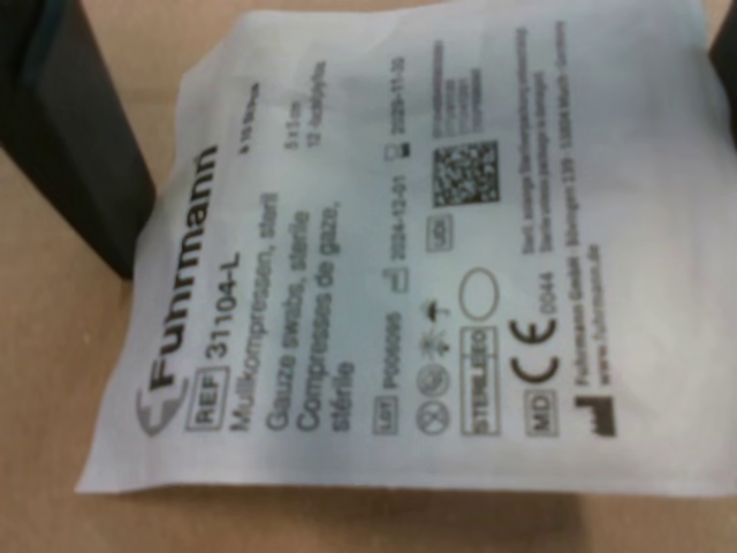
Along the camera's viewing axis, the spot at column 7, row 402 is 9.8 centimeters out.
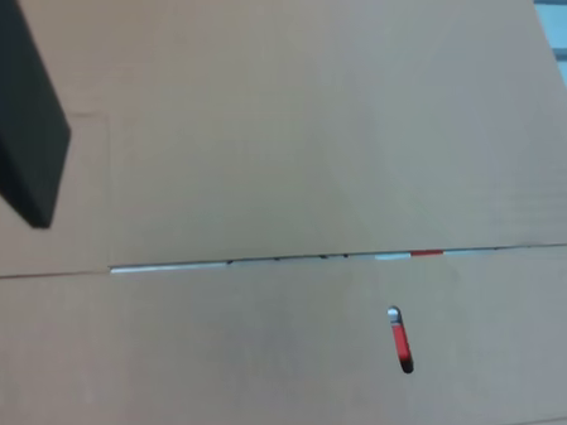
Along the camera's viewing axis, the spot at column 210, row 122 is 33.5 centimeters out.
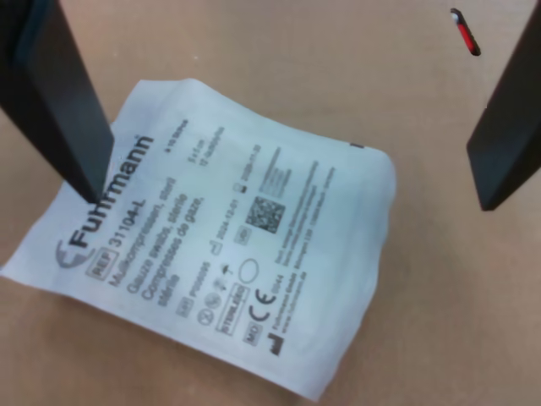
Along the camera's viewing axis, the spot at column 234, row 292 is 11.9 centimeters out.
